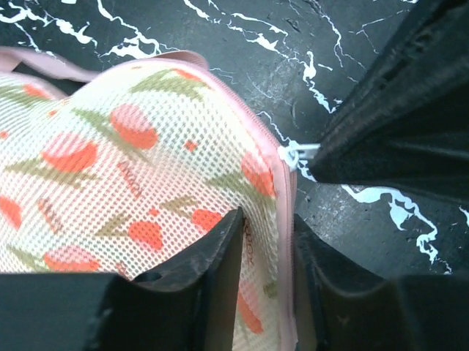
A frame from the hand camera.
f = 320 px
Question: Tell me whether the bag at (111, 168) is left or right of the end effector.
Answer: left

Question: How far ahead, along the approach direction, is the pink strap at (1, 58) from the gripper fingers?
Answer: 130 mm

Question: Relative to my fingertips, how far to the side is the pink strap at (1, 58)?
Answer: left by 194 mm

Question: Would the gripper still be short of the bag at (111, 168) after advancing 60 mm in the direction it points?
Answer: no

